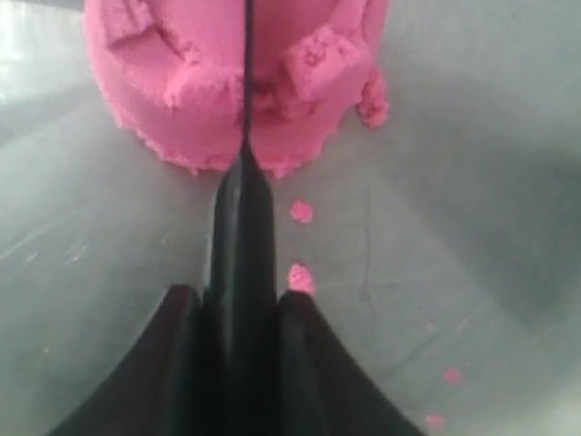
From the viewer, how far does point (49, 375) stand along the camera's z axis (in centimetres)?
15.0

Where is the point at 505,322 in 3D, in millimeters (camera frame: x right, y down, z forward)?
(50, 24, 162)

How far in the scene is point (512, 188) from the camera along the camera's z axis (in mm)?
168

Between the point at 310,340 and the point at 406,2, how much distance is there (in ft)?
0.36

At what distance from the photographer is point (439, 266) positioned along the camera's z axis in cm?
16.3

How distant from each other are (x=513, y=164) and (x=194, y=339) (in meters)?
0.10

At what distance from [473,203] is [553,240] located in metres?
0.02

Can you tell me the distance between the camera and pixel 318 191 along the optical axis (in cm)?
16.3

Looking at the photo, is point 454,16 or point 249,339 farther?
point 454,16

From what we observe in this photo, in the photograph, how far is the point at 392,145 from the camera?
0.17 metres

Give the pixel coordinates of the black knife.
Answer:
[245,191]

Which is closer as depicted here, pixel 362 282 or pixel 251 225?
pixel 251 225

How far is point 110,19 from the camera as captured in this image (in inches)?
5.00

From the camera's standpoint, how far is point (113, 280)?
15.5 cm

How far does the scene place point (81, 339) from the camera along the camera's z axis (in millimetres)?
152

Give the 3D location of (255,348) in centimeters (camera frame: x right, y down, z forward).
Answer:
(-0.6, 2.2, 11.3)

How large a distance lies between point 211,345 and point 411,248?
6.6cm

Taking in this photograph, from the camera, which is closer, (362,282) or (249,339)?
(249,339)

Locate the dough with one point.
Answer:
(174, 15)

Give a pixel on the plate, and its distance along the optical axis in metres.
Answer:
(519, 172), 0.169 metres
